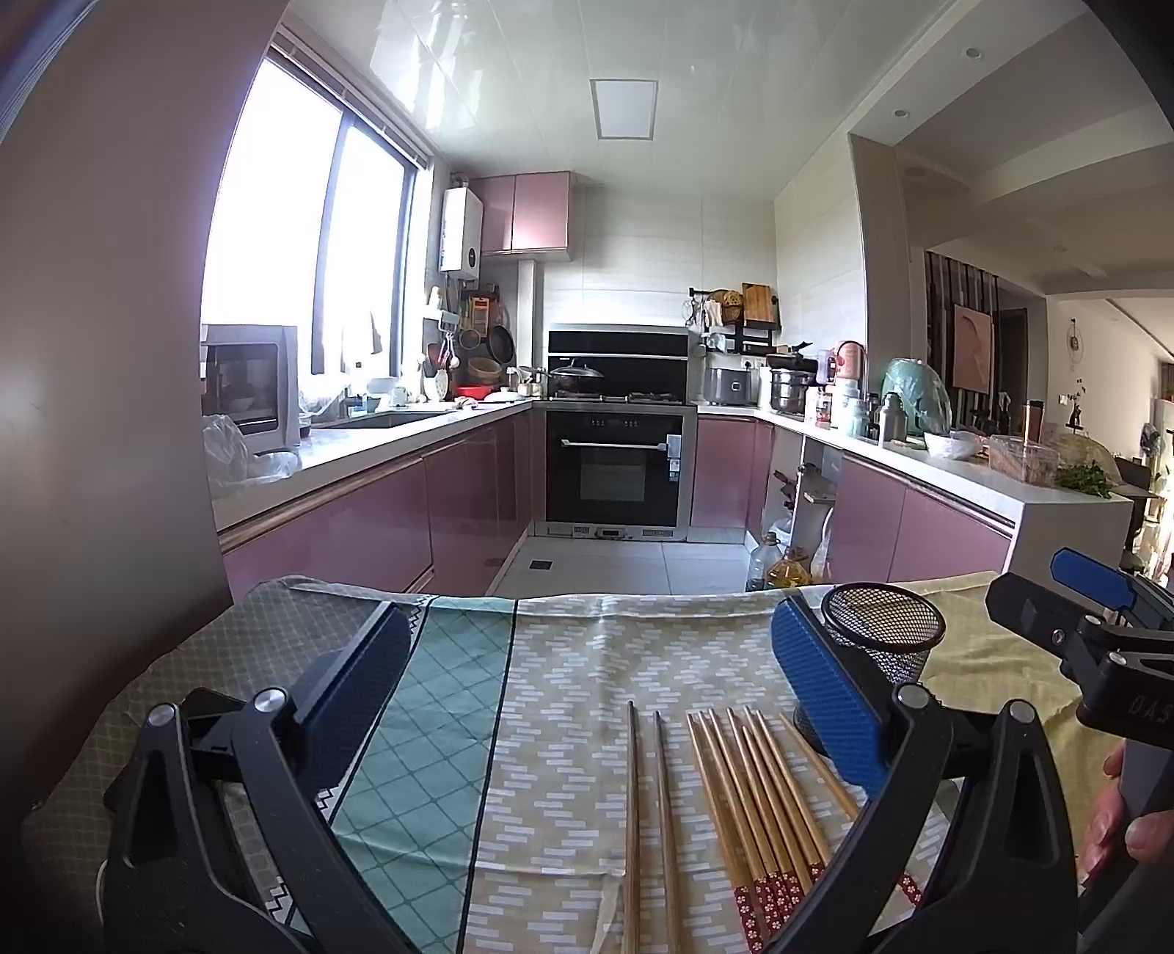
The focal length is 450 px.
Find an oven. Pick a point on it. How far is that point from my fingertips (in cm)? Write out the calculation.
Where the fingertips would meet: at (589, 594), depth ≈ 13.1 cm
Oven: at (617, 465), depth ≈ 249.2 cm
Forward = object depth - fingertip depth = 249.2 - 13.1 = 236.1 cm
Right of the fingertips ≈ 15.1 cm
Down from the fingertips ≈ -9.5 cm
Distance = √(forward² + right² + down²) = √(236.1² + 15.1² + (-9.5)²) = 236.8 cm
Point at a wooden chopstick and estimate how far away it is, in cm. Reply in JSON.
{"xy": [662, 780], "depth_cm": 22.0}
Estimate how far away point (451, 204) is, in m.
2.17
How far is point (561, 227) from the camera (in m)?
2.47
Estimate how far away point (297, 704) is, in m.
0.06
